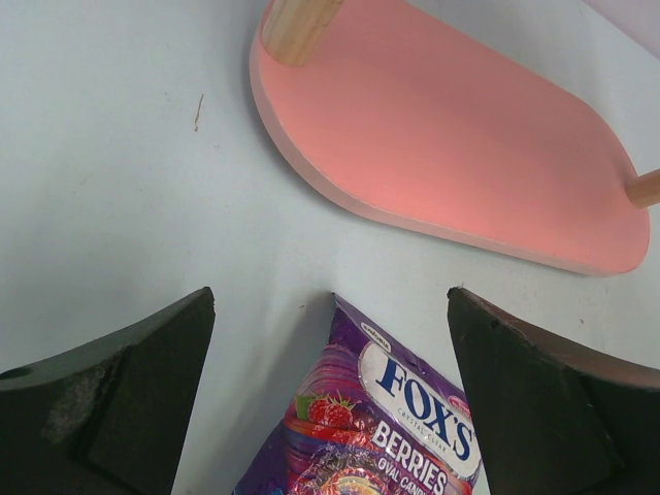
Estimate, in the real 3D scene, the distance from the bottom board @ (454, 144) to the point at (140, 162). Report lengths in centimetres. A rough figure will do. Leave out the unit.
20

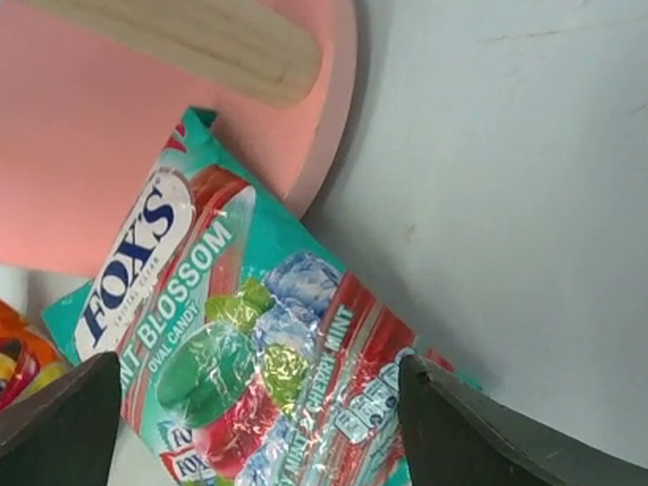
Estimate, in the real 3D scene, the distance from the teal bag @ (240, 355) to the point at (54, 152). Report lengths in centimetres. A rough figure will do. Leave out the unit.
20

